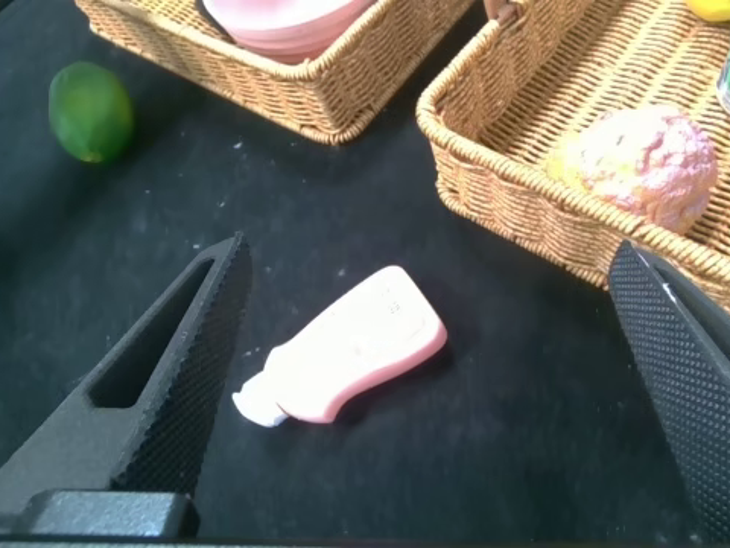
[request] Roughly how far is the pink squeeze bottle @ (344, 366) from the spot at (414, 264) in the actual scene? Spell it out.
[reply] Eight centimetres.
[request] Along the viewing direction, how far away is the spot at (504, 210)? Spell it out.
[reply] Twenty-seven centimetres.
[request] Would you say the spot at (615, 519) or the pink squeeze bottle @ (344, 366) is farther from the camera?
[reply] The pink squeeze bottle @ (344, 366).
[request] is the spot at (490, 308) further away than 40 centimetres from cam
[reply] No.
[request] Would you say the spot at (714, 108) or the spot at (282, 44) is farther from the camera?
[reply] The spot at (282, 44).
